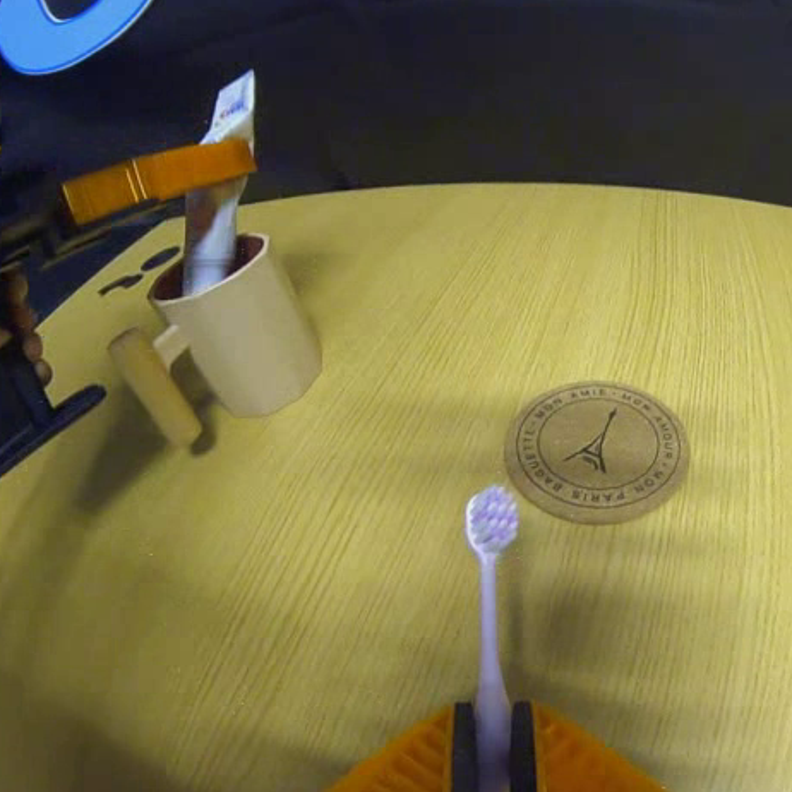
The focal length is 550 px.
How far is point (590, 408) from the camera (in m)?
0.275
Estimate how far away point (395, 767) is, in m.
0.102
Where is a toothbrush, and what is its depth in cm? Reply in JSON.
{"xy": [494, 516], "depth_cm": 18.4}
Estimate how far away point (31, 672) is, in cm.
21.9
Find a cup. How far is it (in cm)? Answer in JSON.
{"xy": [235, 324], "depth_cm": 25.6}
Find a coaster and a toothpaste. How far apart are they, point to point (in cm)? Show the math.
Coaster: at (594, 444), depth ≈ 26.1 cm
Toothpaste: at (213, 204), depth ≈ 22.4 cm
Offset across the image ≈ 23.4 cm
Depth offset = 26.1 − 22.4 = 3.7 cm
Straight-line distance = √(offset across the image² + depth offset²) = √(23.4² + 3.7²) = 23.7 cm
